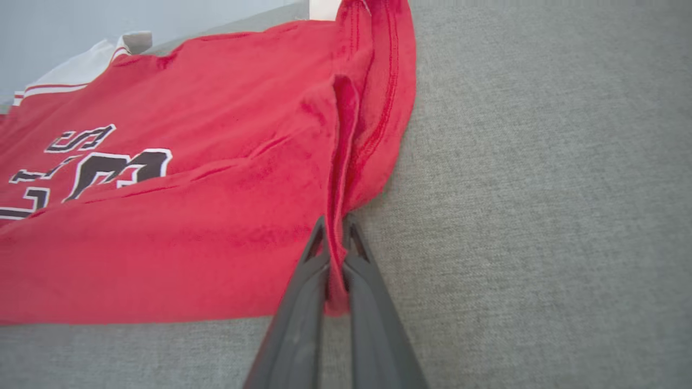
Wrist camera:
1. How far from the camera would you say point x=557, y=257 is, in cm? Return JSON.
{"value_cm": 10.2}
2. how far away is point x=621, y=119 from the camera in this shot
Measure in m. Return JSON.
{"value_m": 0.123}
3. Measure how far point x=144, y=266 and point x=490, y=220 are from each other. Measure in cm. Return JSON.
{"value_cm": 16.8}
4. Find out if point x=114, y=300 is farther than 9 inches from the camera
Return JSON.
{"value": false}
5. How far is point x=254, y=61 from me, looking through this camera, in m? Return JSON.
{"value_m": 0.202}
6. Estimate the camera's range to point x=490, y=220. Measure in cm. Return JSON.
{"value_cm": 11.3}
